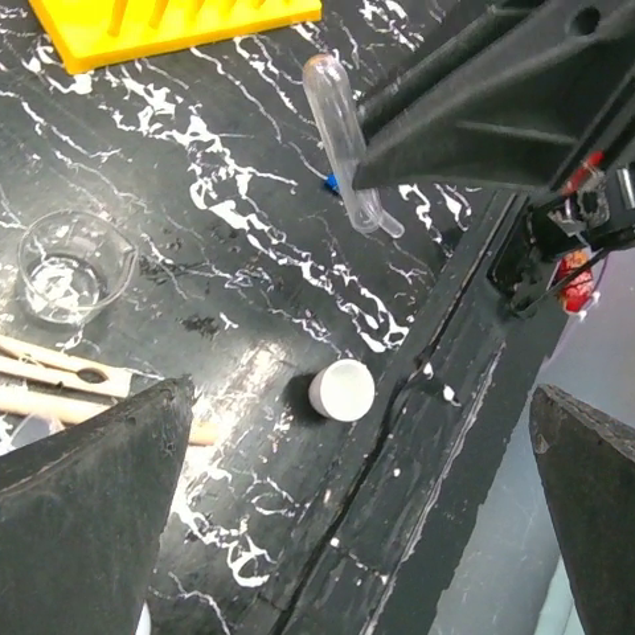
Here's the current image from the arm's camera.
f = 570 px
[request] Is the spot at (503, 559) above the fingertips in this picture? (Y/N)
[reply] N.
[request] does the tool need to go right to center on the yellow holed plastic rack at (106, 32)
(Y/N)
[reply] N.
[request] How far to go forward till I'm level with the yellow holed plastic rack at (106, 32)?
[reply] For the fingertips to be even with the yellow holed plastic rack at (106, 32), the arm must advance 33.4cm.
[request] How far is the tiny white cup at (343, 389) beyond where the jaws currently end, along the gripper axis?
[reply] Depth-wise, along the approach, the tiny white cup at (343, 389) lies in front of the fingers by 15.0cm.
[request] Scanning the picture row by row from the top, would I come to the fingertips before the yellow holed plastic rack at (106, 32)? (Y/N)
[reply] N.
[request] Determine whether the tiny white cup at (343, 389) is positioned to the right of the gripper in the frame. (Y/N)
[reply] N.
